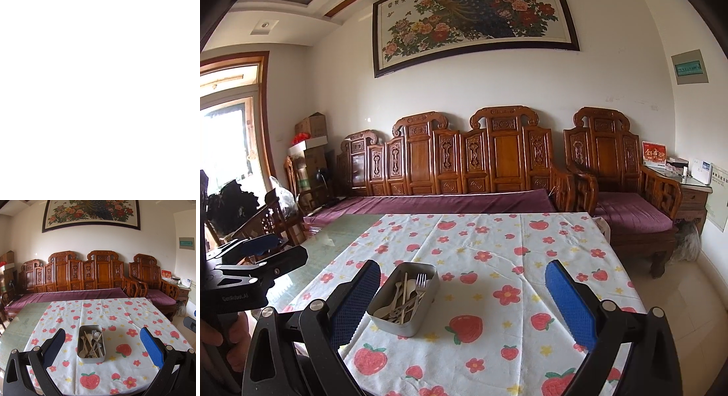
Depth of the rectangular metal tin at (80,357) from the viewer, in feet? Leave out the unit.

1.0

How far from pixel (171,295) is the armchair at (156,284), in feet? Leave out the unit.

1.4

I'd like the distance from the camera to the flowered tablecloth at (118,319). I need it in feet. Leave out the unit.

2.1

